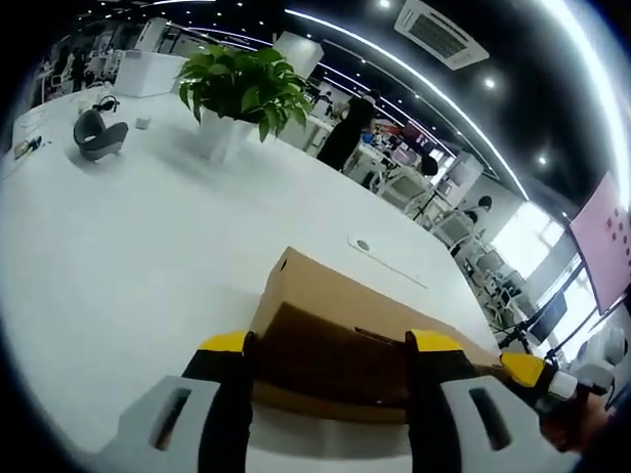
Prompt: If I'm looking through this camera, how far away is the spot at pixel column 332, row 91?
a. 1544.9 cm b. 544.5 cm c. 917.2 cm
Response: b

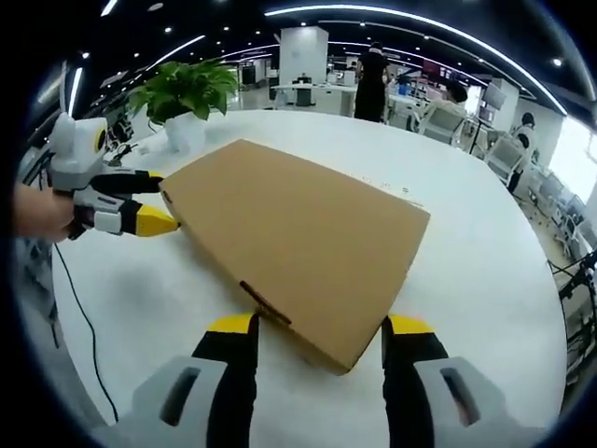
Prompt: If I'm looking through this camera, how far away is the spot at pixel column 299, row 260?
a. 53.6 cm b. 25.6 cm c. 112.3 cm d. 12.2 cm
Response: d

